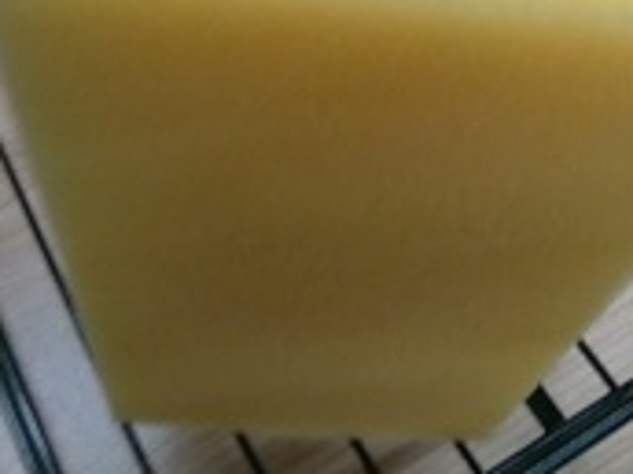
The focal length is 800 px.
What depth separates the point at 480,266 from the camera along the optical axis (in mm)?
93

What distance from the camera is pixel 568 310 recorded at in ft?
0.333

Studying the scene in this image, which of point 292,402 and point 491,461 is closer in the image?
point 292,402

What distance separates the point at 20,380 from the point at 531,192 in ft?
0.468

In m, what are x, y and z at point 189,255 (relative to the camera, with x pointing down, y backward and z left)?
(0.002, -0.093, 0.015)

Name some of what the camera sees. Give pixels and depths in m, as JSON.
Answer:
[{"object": "yellow sponge", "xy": [384, 108], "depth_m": 0.069}]

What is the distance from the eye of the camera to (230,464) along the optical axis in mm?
182

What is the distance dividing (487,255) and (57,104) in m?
0.049

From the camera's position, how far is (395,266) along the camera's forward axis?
0.093 metres

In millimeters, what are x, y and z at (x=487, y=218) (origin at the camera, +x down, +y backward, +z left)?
(-2, -84, -18)

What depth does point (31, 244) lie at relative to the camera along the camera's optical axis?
20.2 cm

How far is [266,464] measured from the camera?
0.600 ft

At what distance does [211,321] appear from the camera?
10.9 cm

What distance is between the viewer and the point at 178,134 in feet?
0.239

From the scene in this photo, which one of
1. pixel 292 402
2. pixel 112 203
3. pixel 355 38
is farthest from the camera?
pixel 292 402

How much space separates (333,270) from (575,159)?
1.26 inches

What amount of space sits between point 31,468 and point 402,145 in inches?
5.40
